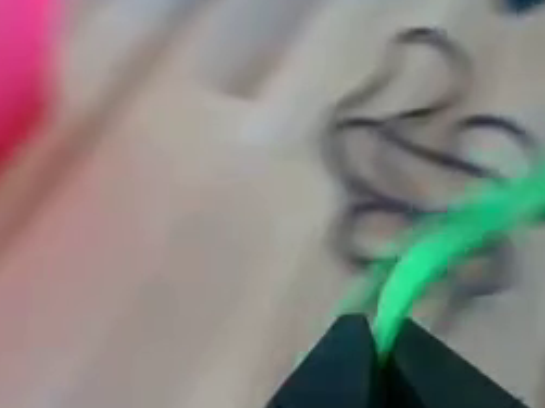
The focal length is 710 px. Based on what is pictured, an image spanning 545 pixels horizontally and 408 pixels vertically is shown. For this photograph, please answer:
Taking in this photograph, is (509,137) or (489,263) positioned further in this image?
(509,137)

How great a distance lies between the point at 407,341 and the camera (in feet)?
0.303

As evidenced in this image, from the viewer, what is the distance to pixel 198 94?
0.294 meters

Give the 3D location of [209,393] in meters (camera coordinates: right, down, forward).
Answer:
(-0.019, 0.057, 0.211)

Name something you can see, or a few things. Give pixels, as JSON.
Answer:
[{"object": "thin green rubber band", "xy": [485, 226]}]

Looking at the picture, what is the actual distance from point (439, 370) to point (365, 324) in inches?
0.77

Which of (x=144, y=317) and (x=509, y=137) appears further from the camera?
(x=509, y=137)

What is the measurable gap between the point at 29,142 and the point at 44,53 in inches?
1.39

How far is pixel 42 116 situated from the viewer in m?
0.273

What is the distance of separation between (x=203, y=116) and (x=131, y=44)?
2.11 inches

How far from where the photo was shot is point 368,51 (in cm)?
32.0

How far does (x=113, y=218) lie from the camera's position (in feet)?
0.821

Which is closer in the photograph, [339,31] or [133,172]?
[133,172]

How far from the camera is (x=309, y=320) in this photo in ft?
0.753

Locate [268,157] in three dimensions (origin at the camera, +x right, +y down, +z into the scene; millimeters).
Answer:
(-1, -18, 274)

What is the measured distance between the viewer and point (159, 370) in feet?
0.704

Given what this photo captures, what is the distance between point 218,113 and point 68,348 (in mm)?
114

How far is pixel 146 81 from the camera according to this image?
296mm
